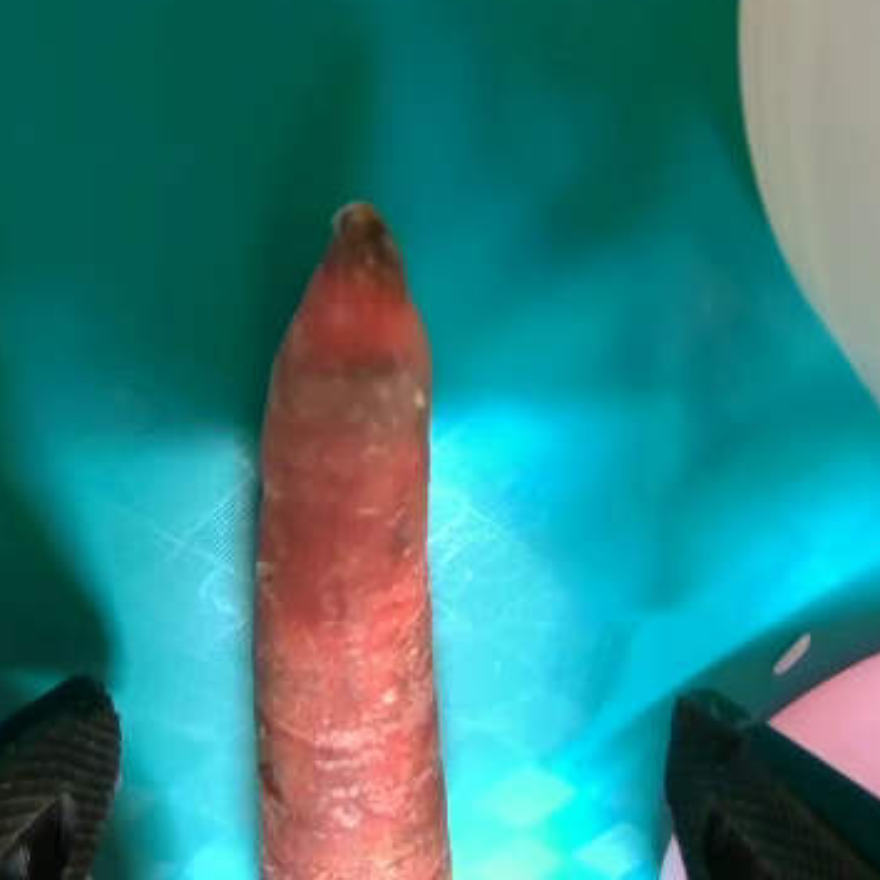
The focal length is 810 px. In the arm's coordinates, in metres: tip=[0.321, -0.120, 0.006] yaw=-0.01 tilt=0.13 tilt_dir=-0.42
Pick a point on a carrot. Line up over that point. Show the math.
Carrot: pixel (346, 692)
Going straight down, the gripper lands at: (386, 720)
Error right in the picture: about -0.005 m
Error up in the picture: about 0.013 m
Picture right, in the arm's axes = (cos(yaw), sin(yaw)) = (cos(-0.01), sin(-0.01)) = (1.000, -0.010)
Picture up, in the arm's axes = (-sin(yaw), cos(yaw)) = (0.010, 1.000)
Move = error right * picture right + error up * picture up = -0.005 * (1.000, -0.010) + 0.013 * (0.010, 1.000) = (-0.005, 0.013) m
Goal = tip + move = (0.321, -0.120) + (-0.005, 0.013) = (0.316, -0.107) m
Length of the move = sqrt((-0.005)^2 + 0.013^2) = 0.014 m
Already lined up (within 0.02 m)? 0.014 < 0.02, so yes
